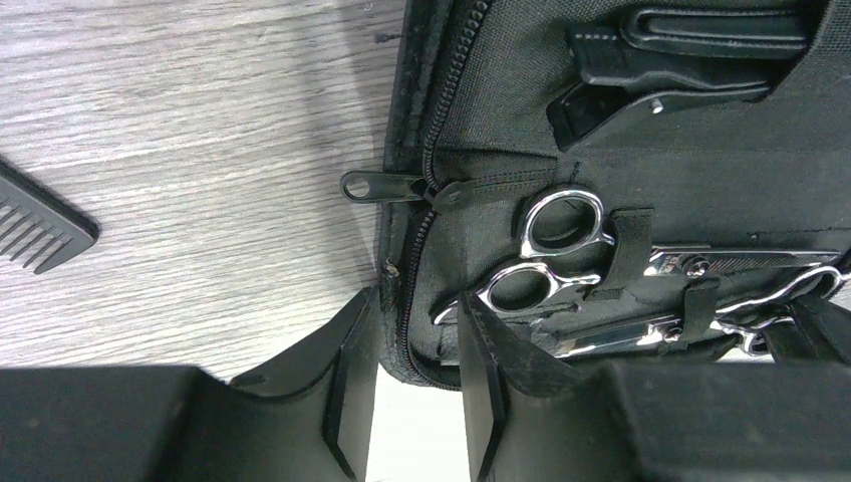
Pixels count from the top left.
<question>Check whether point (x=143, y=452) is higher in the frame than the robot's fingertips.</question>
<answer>No</answer>
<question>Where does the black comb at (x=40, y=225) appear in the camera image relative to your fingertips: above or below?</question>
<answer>Above</answer>
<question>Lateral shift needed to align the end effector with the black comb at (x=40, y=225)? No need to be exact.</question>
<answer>Left 10 cm</answer>
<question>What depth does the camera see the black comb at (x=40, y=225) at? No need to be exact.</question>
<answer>Roughly 11 cm</answer>
